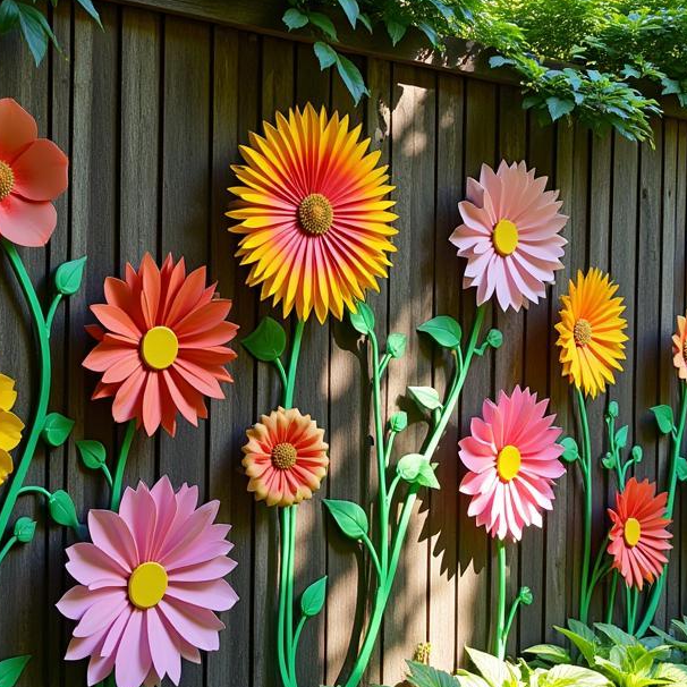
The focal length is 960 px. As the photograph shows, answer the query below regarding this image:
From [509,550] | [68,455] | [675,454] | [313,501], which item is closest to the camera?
[68,455]

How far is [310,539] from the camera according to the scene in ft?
9.88

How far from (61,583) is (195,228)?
1060 millimetres

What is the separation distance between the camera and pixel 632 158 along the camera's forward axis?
4.11 metres

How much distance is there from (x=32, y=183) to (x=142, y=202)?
36cm

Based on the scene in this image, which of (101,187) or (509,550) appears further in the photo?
(509,550)

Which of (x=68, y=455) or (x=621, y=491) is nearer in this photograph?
(x=68, y=455)

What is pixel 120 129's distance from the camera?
2.63 metres

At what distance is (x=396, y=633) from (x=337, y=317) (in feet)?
3.56

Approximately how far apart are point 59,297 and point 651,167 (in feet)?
9.02

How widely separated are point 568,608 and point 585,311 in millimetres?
1166

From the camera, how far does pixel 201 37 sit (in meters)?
2.80

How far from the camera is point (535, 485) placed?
11.6ft

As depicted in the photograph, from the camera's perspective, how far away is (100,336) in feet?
8.19

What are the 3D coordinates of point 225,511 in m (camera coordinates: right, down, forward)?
(-0.35, 0.50, 2.82)

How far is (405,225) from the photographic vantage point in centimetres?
329

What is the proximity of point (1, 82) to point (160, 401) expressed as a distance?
0.92 metres

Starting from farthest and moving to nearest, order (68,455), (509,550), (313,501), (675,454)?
(675,454) → (509,550) → (313,501) → (68,455)

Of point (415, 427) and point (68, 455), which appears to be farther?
point (415, 427)

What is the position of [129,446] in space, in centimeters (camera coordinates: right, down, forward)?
(-59, 28, 260)

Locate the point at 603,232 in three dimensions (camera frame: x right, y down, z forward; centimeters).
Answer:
(104, -44, 398)

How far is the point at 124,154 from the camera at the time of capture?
2.64 m

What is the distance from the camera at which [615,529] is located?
385cm
